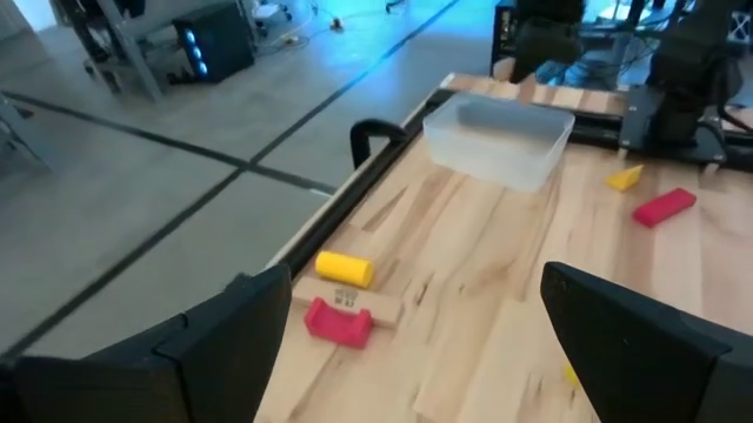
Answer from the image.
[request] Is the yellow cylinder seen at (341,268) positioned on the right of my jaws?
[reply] nope
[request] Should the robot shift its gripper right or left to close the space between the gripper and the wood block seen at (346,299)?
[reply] left
